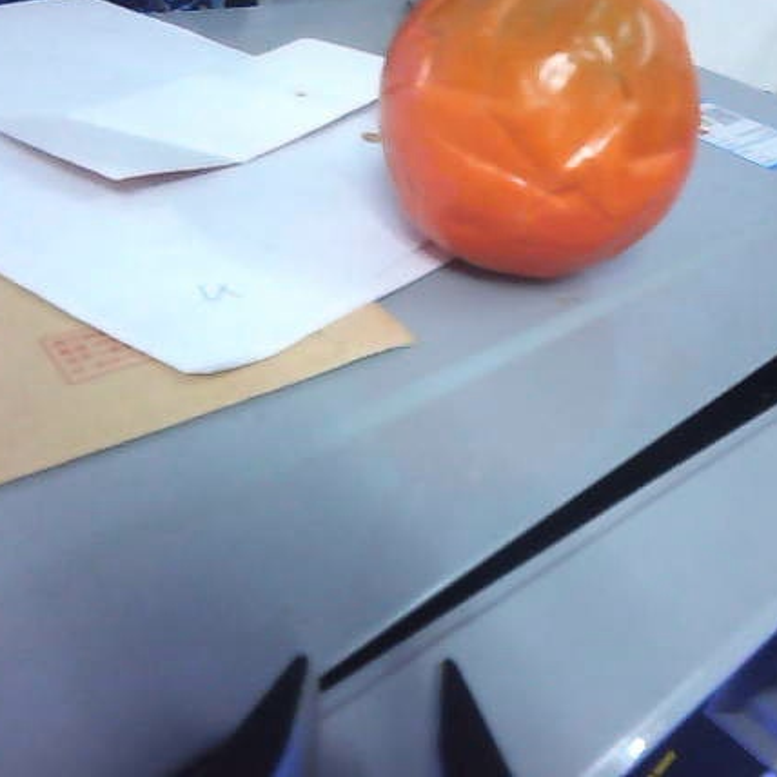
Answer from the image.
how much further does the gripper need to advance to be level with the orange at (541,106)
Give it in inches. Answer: 4.1 inches
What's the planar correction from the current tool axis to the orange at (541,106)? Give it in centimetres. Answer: 2.6 centimetres right, then 4.1 centimetres up
